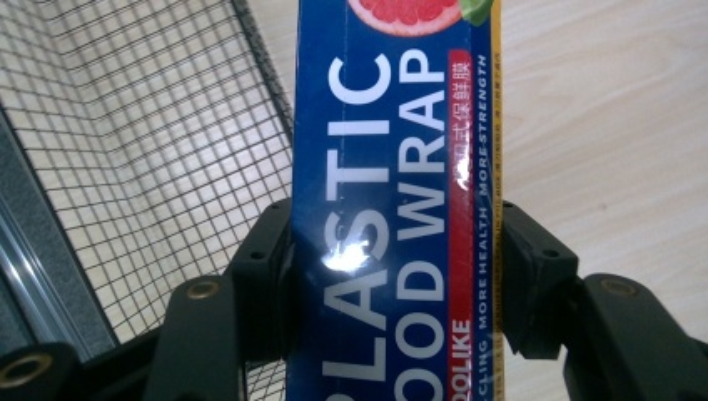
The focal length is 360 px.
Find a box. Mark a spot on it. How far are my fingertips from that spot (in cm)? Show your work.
Where the fingertips would meet: pixel (385, 224), depth: about 11.4 cm
Box: pixel (396, 164), depth: about 8.0 cm
Ahead = object depth - fingertip depth = 8.0 - 11.4 = -3.4 cm
Right of the fingertips: about 0.0 cm
Down from the fingertips: about -1.5 cm
Distance = sqrt(ahead^2 + right^2 + down^2) = sqrt((-3.4)^2 + 0.0^2 + (-1.5)^2) = 3.7 cm
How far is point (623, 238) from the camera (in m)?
0.28
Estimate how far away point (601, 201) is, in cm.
27.9
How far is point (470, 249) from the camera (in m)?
0.08
